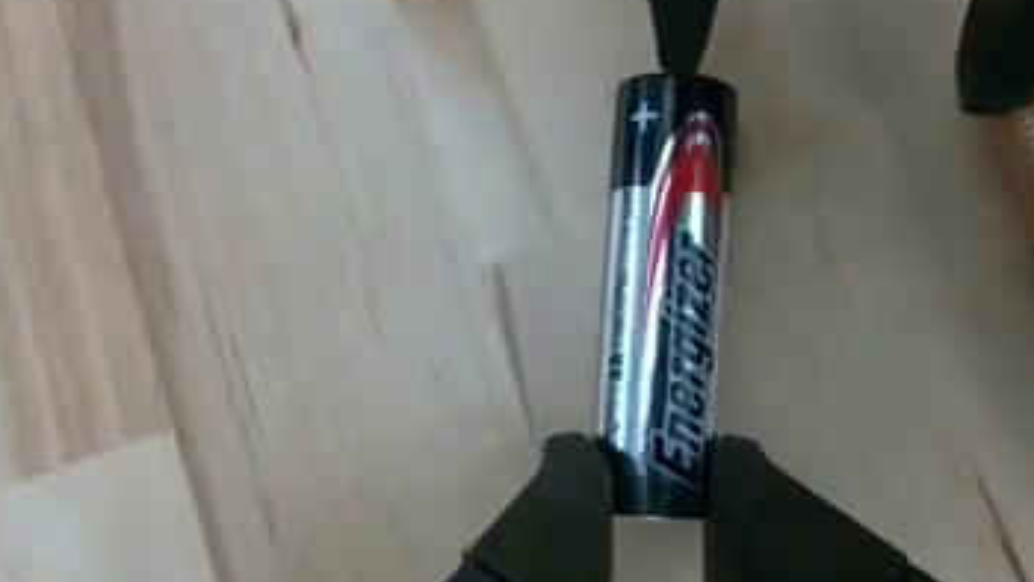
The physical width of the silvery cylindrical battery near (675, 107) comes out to 1.2 centimetres.
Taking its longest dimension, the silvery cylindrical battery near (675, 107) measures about 4.8 centimetres.
